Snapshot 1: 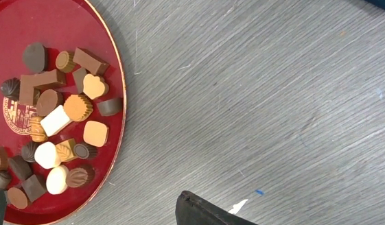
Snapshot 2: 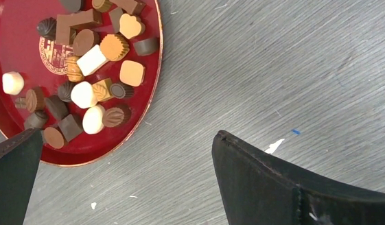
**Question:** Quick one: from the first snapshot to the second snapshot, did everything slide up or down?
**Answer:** up

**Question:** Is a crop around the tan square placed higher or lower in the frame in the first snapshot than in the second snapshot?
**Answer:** lower

